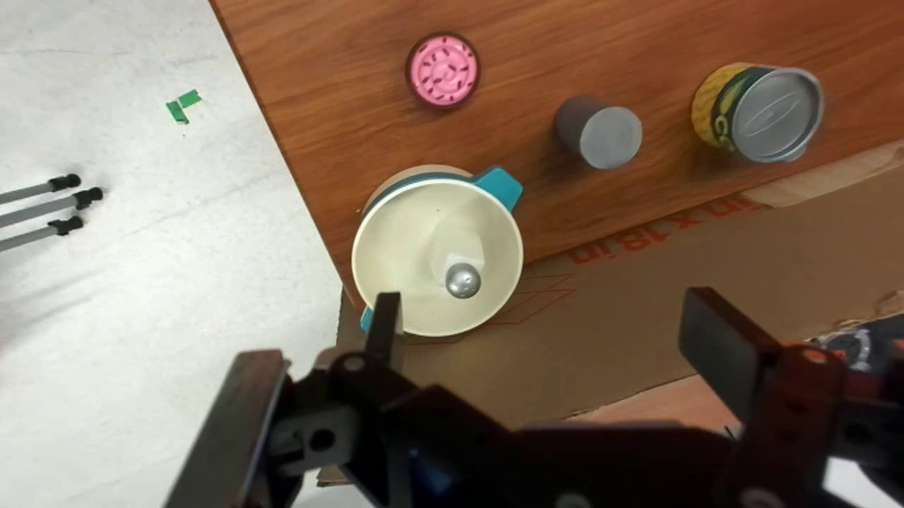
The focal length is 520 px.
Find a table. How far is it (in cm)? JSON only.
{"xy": [340, 127], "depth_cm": 39.5}
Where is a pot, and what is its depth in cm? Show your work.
Pixel: (396, 233)
Opposite edges: (352, 251), (522, 251)
Span in pixels = 522 - 352 = 170 px
True span ≈ 11.6 cm
Depth = focal length × true span / span in pixels = 520 × 11.6 / 170 = 35.5 cm
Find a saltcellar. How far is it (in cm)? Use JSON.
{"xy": [463, 281], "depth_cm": 34.3}
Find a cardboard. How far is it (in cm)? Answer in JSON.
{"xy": [600, 331], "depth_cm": 34.8}
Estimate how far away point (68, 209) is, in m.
1.082
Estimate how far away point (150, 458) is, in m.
1.351
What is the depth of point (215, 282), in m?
1.197
